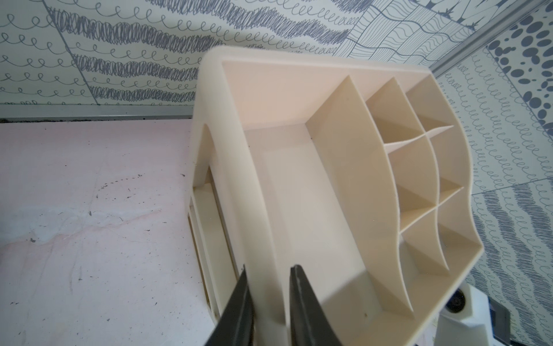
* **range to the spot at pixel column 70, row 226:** 254 mm
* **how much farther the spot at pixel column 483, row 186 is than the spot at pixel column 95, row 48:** 267 mm
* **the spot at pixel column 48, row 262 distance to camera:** 236 mm
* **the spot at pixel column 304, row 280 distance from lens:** 81 mm
